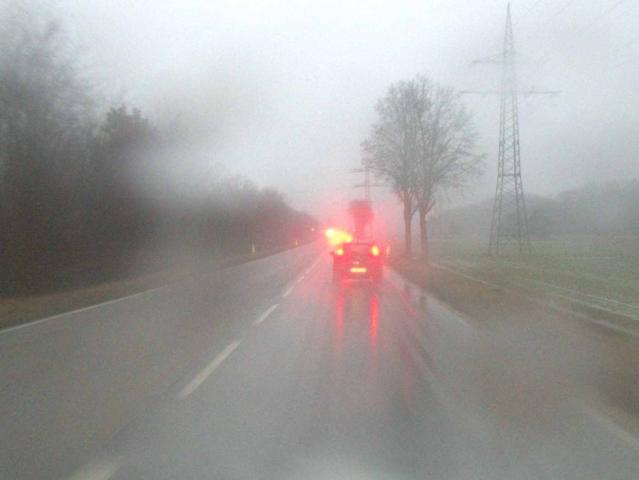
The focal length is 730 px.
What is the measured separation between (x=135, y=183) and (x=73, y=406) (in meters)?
29.6

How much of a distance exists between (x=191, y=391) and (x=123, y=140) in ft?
87.9

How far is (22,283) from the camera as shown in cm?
2268

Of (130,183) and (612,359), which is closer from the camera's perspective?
(612,359)

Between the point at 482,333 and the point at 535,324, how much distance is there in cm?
117

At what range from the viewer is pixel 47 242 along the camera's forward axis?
25.7 m

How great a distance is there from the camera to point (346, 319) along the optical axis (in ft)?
74.9

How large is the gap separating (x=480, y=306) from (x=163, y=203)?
3253 centimetres

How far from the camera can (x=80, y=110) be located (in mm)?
27438

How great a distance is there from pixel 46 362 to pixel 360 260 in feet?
47.4

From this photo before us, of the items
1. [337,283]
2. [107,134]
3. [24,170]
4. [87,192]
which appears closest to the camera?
[337,283]

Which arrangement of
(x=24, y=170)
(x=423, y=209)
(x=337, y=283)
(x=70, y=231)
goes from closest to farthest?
(x=337, y=283) < (x=24, y=170) < (x=70, y=231) < (x=423, y=209)

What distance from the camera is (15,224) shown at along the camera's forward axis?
2340 centimetres

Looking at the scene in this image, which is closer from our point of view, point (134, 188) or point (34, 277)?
point (34, 277)

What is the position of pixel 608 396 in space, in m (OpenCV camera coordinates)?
(2.99, 1.54, 7.38)

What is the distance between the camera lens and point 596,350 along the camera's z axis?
9.33m

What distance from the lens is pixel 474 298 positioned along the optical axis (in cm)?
1715

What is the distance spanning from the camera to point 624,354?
8870 mm

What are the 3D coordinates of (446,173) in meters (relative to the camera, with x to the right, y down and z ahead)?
(7.76, -3.89, 43.90)

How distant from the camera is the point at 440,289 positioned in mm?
22097

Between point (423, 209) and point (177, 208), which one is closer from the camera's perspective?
point (423, 209)

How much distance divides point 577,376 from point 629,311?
25.1 metres

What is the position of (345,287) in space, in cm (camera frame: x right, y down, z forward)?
(84, 144, 2295)
